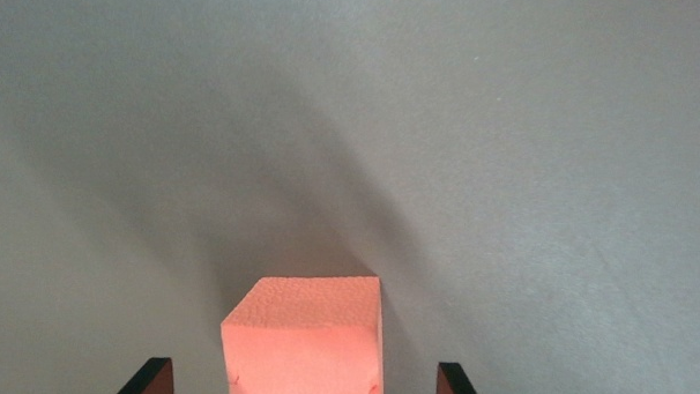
**Question:** How much space is there between your fingertips and the orange block at (305, 381)?
**Answer:** 0.3 inches

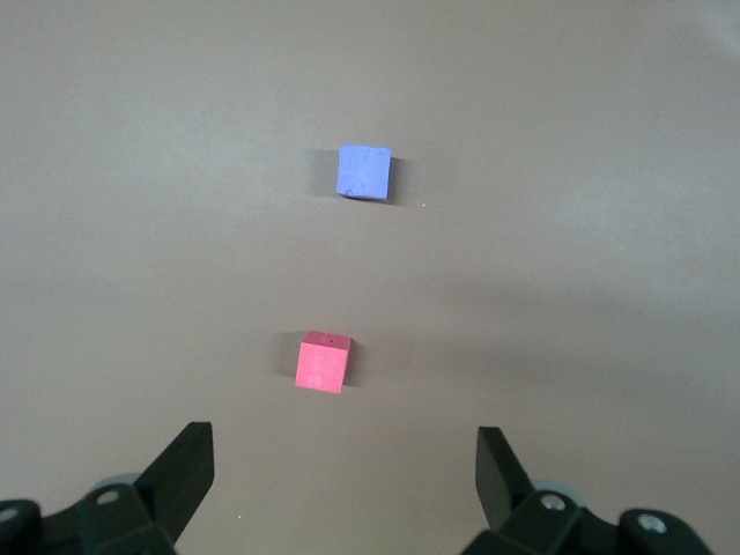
**Question:** How much space is there between your fingertips and the purple-blue cube at (364, 172)?
**Answer:** 16.5 inches

